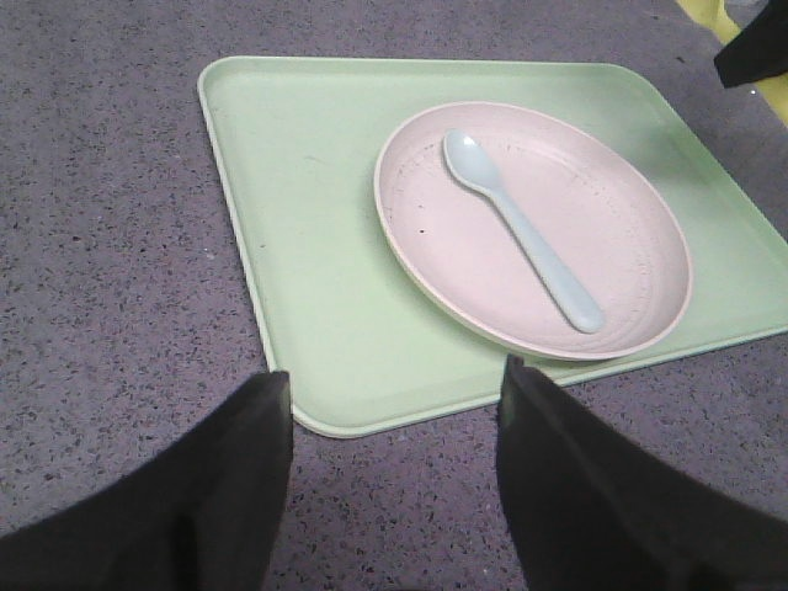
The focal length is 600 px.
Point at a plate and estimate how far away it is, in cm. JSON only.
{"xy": [595, 208], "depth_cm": 41.0}
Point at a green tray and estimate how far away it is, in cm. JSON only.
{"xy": [376, 360], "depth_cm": 30.3}
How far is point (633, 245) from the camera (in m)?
0.392
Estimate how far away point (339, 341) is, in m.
0.304
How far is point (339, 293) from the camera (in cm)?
32.1
